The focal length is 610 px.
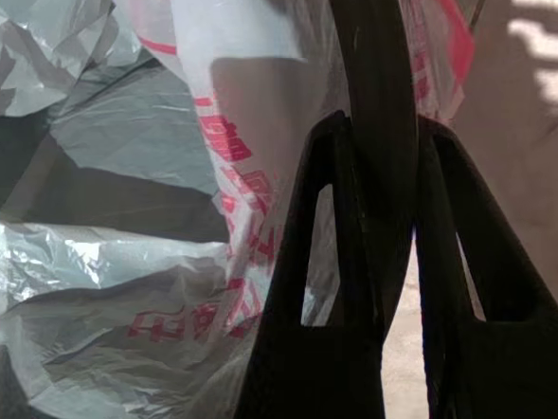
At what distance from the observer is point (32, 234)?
228 mm

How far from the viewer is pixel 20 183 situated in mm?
262

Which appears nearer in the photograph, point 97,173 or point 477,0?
point 97,173

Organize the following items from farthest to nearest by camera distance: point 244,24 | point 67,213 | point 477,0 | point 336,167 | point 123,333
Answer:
1. point 477,0
2. point 67,213
3. point 123,333
4. point 244,24
5. point 336,167

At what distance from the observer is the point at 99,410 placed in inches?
7.62

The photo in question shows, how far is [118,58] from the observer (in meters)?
0.283

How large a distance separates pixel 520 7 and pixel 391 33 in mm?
304

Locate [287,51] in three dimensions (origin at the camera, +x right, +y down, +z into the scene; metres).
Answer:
(0.002, -0.035, 0.131)

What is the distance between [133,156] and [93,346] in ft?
0.303

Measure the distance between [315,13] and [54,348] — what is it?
149mm

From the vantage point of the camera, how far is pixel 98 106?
0.284m

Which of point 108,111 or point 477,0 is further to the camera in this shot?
point 477,0

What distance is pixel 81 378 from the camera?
0.203 metres

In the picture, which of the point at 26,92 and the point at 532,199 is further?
the point at 532,199

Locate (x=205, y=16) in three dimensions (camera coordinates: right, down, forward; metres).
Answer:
(-0.016, -0.043, 0.133)

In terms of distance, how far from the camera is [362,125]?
106 millimetres

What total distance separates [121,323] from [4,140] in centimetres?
10.5

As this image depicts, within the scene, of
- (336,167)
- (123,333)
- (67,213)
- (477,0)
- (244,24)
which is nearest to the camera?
(336,167)

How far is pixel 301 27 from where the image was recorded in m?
0.127

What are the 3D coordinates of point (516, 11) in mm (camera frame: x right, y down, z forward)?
(148, -123, 356)

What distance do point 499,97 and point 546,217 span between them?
9.4cm

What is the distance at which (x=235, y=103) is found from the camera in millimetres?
147
